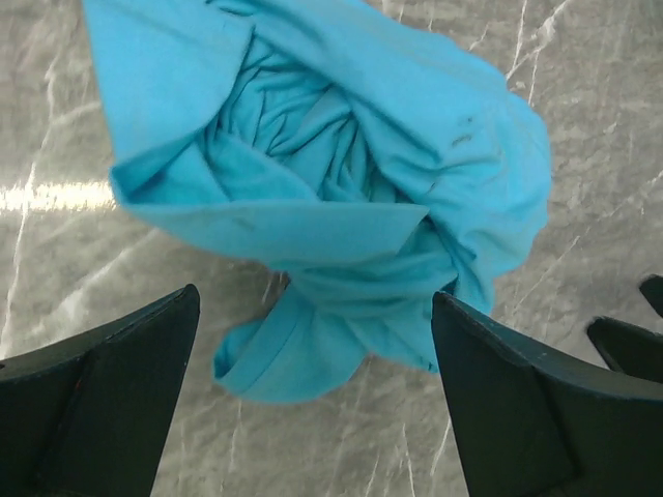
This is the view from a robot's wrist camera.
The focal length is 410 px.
Q: Along the approach direction, how far is the turquoise cloth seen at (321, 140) past the fingertips?
A: 114 mm
